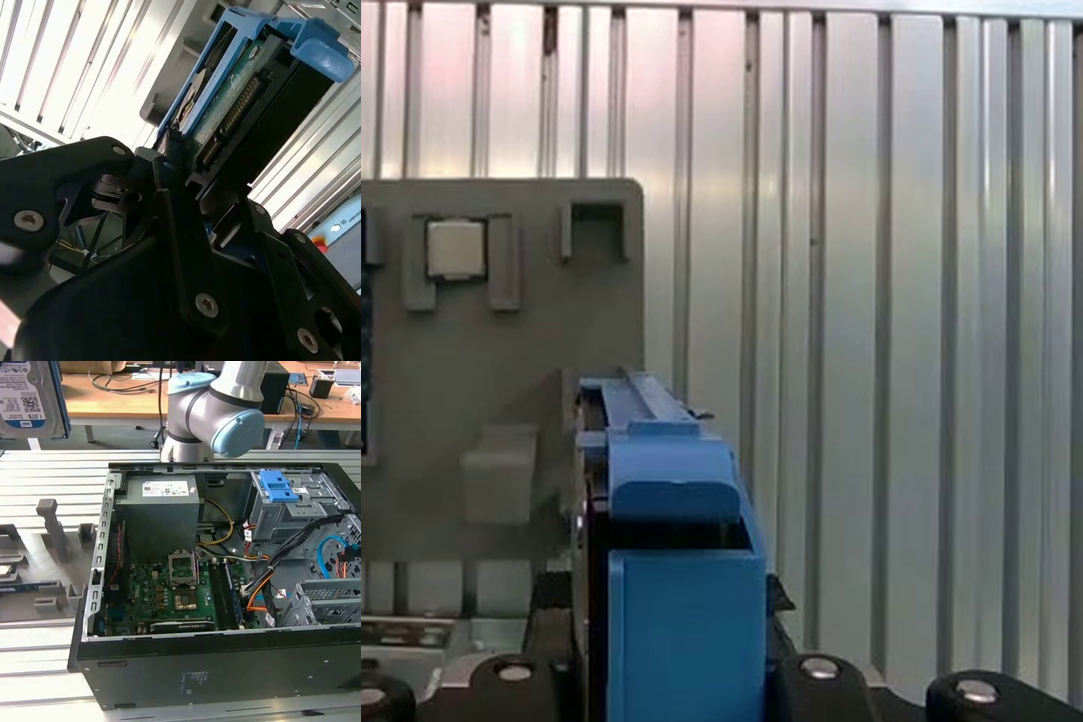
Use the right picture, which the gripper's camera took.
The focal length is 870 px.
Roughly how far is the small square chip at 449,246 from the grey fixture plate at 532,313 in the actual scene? approximately 2.4 inches
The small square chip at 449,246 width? approximately 1.2 inches
